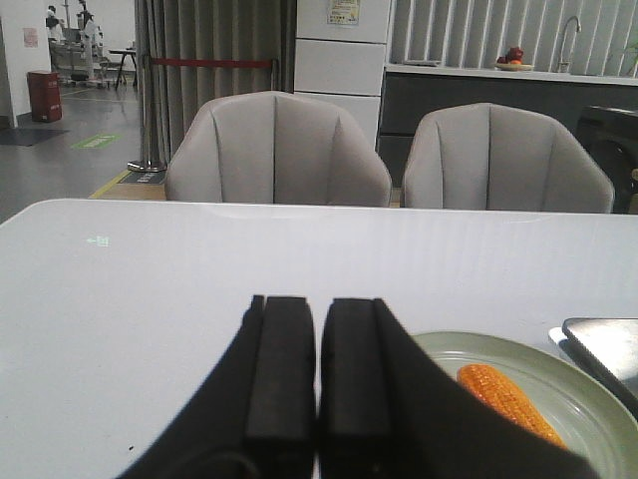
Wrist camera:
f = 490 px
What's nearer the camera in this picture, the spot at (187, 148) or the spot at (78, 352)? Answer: the spot at (78, 352)
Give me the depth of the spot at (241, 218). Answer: 31.6 inches
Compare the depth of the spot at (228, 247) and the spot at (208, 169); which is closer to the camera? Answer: the spot at (228, 247)
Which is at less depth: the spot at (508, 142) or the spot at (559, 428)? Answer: the spot at (559, 428)
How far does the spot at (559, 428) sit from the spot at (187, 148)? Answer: 33.8 inches
